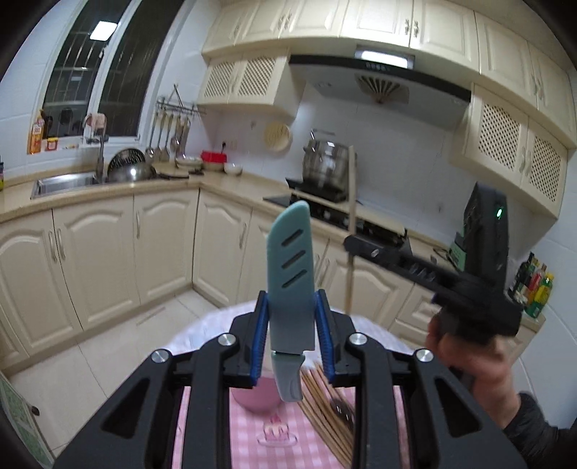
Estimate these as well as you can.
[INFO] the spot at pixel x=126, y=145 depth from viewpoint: 113.2 centimetres
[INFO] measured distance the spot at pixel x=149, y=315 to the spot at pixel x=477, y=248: 149.5 centimetres
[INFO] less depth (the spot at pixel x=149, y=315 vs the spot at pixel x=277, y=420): The spot at pixel x=277, y=420
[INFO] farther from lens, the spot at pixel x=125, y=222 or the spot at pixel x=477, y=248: The spot at pixel x=125, y=222
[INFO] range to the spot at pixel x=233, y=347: 7.5 centimetres
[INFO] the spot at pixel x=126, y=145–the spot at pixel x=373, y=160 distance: 168.7 centimetres
